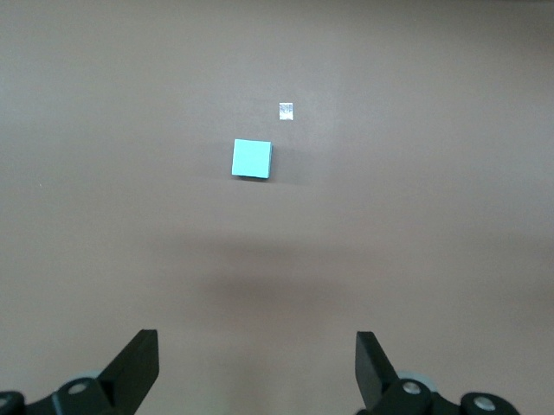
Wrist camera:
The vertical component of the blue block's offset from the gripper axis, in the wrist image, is 121 millimeters up.
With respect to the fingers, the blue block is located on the left.
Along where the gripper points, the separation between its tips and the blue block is 408 millimeters.
